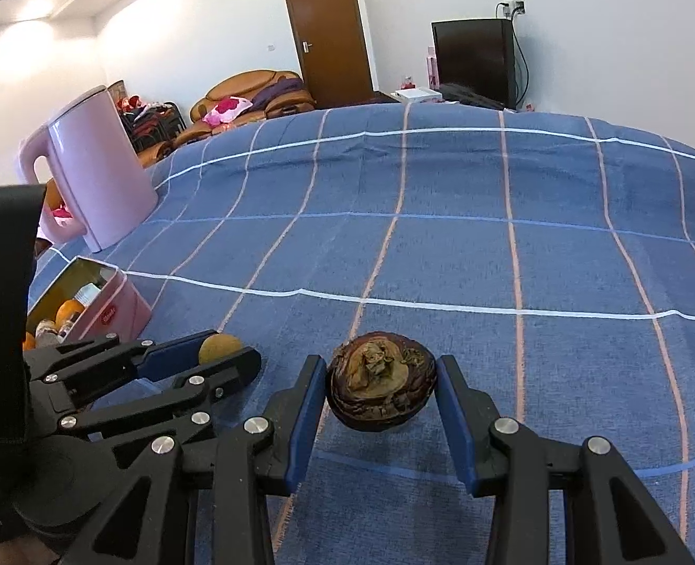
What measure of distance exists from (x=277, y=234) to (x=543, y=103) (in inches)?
57.19

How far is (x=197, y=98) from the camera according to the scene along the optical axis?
10.874 feet

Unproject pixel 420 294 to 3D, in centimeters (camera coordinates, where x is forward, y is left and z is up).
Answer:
(18.4, -4.2, -0.7)

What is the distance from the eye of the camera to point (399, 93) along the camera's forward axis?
1878mm

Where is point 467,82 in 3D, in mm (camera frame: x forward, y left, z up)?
(1414, -628, 1092)

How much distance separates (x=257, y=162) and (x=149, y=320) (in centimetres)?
20.3

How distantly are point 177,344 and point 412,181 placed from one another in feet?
0.716

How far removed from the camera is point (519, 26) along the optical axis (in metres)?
0.966

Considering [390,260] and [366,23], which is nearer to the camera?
[390,260]

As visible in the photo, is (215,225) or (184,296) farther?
(215,225)

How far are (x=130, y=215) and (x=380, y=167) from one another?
0.355 meters

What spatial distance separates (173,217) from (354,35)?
423.5 cm

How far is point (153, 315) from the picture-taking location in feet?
0.741

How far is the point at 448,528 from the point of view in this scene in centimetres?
9.2

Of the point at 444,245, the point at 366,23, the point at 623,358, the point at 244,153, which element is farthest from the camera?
the point at 366,23

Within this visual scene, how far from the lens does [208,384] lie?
0.123 meters

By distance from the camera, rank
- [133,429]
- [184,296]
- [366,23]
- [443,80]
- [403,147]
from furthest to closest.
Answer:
[366,23] > [443,80] > [403,147] > [184,296] > [133,429]

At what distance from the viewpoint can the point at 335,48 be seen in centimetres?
332.7

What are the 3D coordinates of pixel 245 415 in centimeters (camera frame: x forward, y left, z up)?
(14.9, 5.3, -6.8)

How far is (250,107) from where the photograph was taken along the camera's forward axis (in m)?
2.904

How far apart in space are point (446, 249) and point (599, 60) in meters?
1.198

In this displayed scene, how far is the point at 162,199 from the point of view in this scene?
41.9 cm

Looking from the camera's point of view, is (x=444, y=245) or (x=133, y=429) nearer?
(x=133, y=429)
